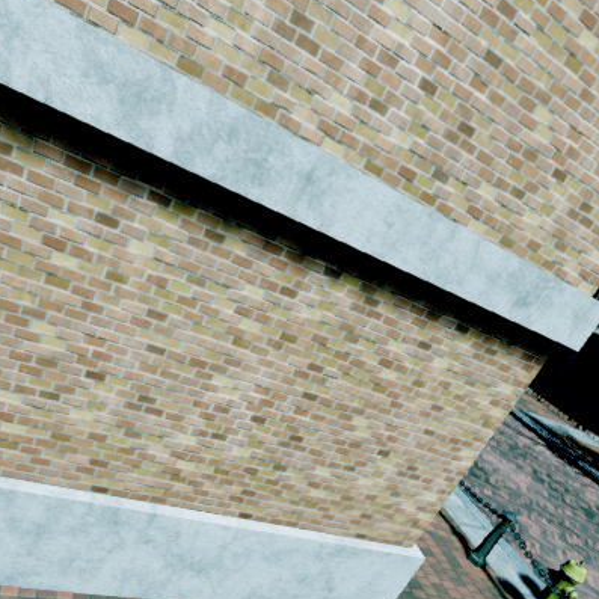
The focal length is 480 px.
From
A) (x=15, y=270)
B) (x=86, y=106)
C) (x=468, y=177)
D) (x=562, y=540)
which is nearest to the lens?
(x=86, y=106)

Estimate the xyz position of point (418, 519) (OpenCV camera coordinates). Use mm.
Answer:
(1080, 2025, 4263)

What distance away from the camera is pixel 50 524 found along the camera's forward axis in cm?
302

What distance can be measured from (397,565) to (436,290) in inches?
103

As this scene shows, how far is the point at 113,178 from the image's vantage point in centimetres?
259

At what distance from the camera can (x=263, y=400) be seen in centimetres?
333

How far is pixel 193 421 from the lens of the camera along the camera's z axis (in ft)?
10.6

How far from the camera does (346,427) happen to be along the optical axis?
3641mm

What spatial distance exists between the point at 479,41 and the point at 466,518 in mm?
6848

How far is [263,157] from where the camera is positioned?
270 centimetres

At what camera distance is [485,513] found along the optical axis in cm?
830

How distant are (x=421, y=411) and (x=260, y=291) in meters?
1.70

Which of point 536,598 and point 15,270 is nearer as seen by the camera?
point 15,270

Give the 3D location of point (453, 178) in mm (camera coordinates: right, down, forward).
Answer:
(938, -717, 3212)

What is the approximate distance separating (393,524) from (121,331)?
2.97 meters

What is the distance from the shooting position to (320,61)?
274 centimetres

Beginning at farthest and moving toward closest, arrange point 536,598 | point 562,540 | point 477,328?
point 562,540, point 536,598, point 477,328

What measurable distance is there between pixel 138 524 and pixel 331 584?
76.0 inches

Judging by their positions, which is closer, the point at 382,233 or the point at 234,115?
the point at 234,115

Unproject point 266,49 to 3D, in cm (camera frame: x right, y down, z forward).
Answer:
(-18, -124, 264)

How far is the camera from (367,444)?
3763 millimetres

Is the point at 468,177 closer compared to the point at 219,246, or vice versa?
the point at 219,246

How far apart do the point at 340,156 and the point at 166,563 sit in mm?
3153
